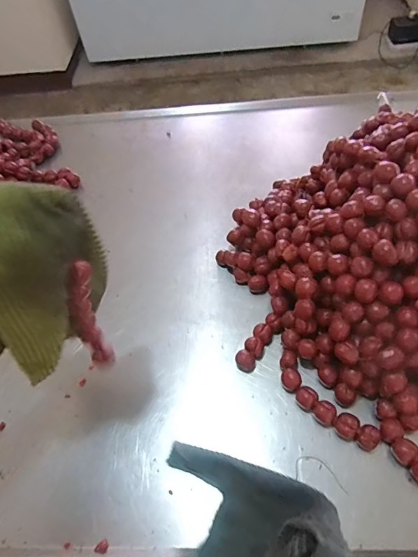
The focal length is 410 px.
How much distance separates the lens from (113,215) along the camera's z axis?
0.970 metres

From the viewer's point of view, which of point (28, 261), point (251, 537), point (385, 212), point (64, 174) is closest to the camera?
point (28, 261)

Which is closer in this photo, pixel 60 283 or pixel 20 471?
pixel 60 283

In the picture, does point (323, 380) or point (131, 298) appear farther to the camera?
point (131, 298)

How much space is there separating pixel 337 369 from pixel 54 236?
1.576ft

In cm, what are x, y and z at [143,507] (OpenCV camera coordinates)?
(-9.8, 34.2, 60.6)

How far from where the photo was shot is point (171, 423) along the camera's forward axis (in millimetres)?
676

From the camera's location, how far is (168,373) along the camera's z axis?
72.4 centimetres

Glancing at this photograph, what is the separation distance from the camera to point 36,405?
0.701 metres

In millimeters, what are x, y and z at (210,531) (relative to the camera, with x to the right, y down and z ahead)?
(1, 354, 568)

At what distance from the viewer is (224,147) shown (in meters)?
1.051

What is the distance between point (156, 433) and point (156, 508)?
0.357 ft

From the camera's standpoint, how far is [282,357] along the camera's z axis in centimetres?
70.4

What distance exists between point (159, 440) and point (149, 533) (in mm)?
129

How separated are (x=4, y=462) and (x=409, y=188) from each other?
30.23 inches

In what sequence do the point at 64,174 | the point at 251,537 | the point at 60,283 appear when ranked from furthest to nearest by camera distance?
the point at 64,174, the point at 251,537, the point at 60,283

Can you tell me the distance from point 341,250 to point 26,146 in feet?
2.852

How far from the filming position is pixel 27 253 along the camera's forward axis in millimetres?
426

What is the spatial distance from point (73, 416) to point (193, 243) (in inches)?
16.32

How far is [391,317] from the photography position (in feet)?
2.009

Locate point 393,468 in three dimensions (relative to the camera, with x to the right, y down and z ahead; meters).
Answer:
(0.276, 0.285, 0.610)

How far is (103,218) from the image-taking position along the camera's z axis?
0.960 meters

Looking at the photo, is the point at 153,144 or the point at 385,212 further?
the point at 153,144
